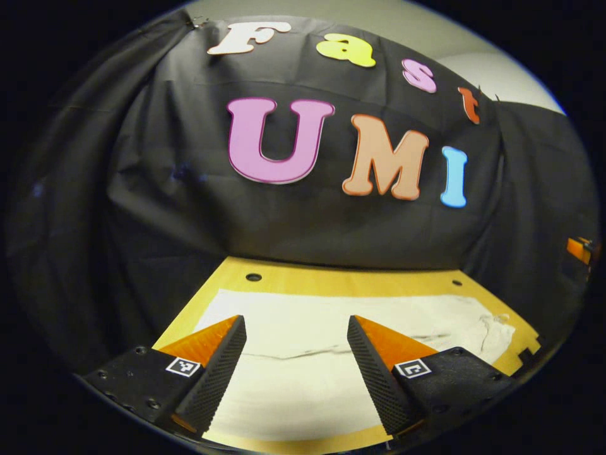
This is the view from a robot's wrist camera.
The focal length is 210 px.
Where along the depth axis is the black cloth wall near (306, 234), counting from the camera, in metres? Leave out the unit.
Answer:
0.673
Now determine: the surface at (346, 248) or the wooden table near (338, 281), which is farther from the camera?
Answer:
surface at (346, 248)
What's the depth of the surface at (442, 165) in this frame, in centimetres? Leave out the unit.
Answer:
60.8
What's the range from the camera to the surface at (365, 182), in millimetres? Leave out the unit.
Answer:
611
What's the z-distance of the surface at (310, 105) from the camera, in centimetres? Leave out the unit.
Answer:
52.5
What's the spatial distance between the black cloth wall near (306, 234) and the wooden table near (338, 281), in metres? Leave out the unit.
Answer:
0.207
